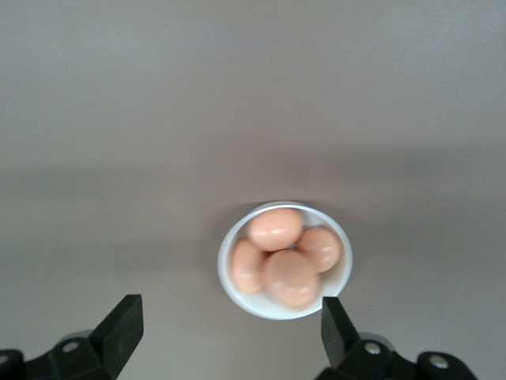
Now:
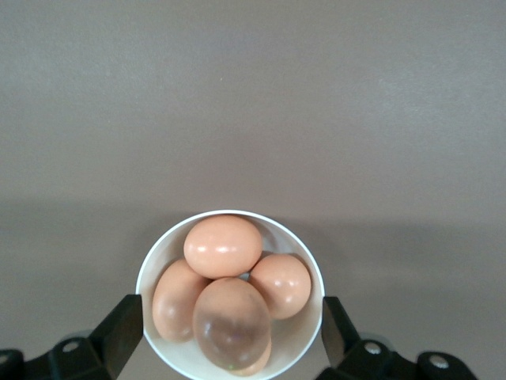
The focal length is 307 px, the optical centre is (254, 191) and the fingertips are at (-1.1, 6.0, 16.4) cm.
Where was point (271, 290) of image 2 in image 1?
[313, 255]
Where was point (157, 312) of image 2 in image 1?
[237, 276]
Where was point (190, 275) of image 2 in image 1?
[255, 250]
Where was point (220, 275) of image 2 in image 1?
[278, 249]
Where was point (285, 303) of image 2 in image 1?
[323, 262]
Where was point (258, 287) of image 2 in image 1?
[304, 253]
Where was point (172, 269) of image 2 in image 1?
[242, 247]
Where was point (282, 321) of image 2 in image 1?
[323, 272]
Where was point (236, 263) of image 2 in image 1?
[286, 239]
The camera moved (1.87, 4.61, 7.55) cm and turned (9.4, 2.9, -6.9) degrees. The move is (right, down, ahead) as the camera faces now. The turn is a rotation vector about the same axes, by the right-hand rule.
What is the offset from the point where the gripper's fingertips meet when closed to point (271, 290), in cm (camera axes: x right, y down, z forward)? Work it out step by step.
Match in image 1: (313, 255)
Lens distortion: small
With the camera's turn undone = (313, 255) rotated by (-9.4, -2.9, 6.9) degrees = (288, 315)
Shift in y = 315 − 290 = 25 px
Pixels from centre = 315 − 191 = 124 px
Depth = (focal length × move down − pixels from centre × move ahead) ÷ shift = (307 × 4.61 − 124 × 7.55) ÷ 25 = (1415.27 − 936.2) ÷ 25 = 479.07 ÷ 25 = 19.2 cm
Right of the camera = (x − centre x) × depth ÷ focal length = (271 − 254) × 19.2 ÷ 307 = 1.1 cm
Down from the camera = (y − centre y) × depth ÷ focal length = (290 − 191) × 19.2 ÷ 307 = 6.2 cm
From the fingertips = (right, down, depth) − fingertips = (1.1, 6.2, 19.2) − (-1.1, 6.0, 16.4) = (2.2, 0.2, 2.8) cm
Between the fingers? no
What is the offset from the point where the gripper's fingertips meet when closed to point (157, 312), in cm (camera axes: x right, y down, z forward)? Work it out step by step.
Match in image 1: (237, 276)
Lens distortion: small
With the camera's turn undone = (237, 276) rotated by (-9.4, -2.9, 6.9) degrees = (206, 330)
Shift in x = 206 − 157 = 49 px
Pixels from centre = 206 − 254 = -48 px
Depth = (focal length × move right − pixels from centre × move ahead) ÷ shift = (307 × 1.87 − (-48) × 7.55) ÷ 49 = (574.09 − (-362.4)) ÷ 49 = 936.49 ÷ 49 = 19.1 cm
Right of the camera = (x − centre x) × depth ÷ focal length = (157 − 254) × 19.1 ÷ 307 = -6.0 cm
Down from the camera = (y − centre y) × depth ÷ focal length = (312 − 191) × 19.1 ÷ 307 = 7.5 cm
From the fingertips = (right, down, depth) − fingertips = (-6.0, 7.5, 19.1) − (-1.1, 6.0, 16.4) = (-4.9, 1.5, 2.7) cm
Between the fingers? no
